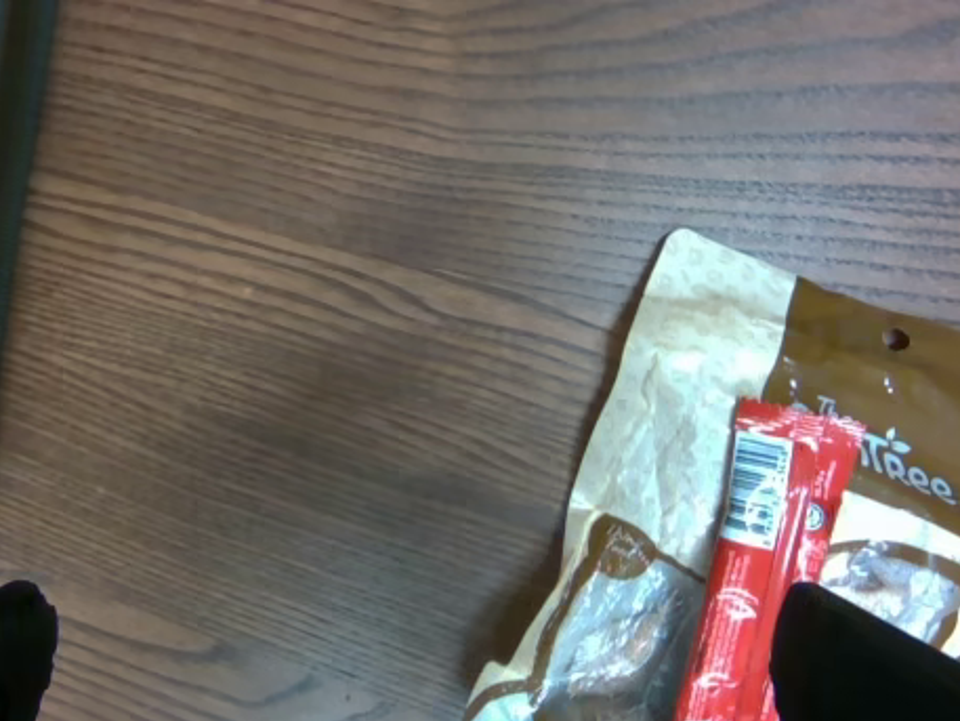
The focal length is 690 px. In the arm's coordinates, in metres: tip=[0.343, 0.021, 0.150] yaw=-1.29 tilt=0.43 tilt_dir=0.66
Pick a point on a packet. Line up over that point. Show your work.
Packet: at (956, 513)
Going straight down, the gripper lands at: (470, 449)
Error right in the image ~ 0.149 m
Error up in the image ~ -0.011 m
Image right, in the arm's axes = (cos(yaw), sin(yaw)) = (cos(-1.29), sin(-1.29)) = (0.277, -0.961)
Image up, in the arm's axes = (-sin(yaw), cos(yaw)) = (0.961, 0.277)
Move = error right * image right + error up * image up = 0.149 * (0.277, -0.961) + (-0.011) * (0.961, 0.277) = (0.031, -0.146) m
Goal = tip + move = (0.343, 0.021) + (0.031, -0.146) = (0.374, -0.125) m
Length of the move = sqrt(0.031**2 + (-0.146)**2) = 0.149 m
Lined up to begin with (within 0.02 m)? 0.149 >= 0.02, so no
